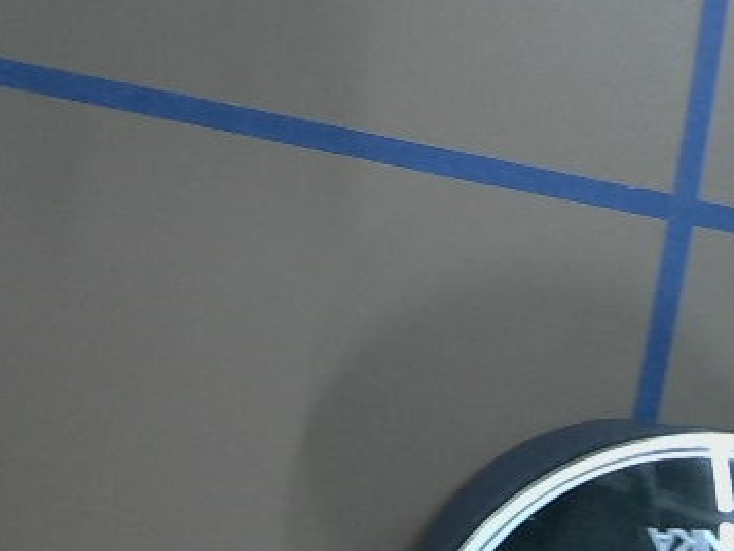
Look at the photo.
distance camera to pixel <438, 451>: 35 centimetres
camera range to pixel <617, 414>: 35 centimetres
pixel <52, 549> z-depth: 35 centimetres
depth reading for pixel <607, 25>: 36 centimetres
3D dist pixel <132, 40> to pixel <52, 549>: 18 centimetres
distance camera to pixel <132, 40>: 36 centimetres
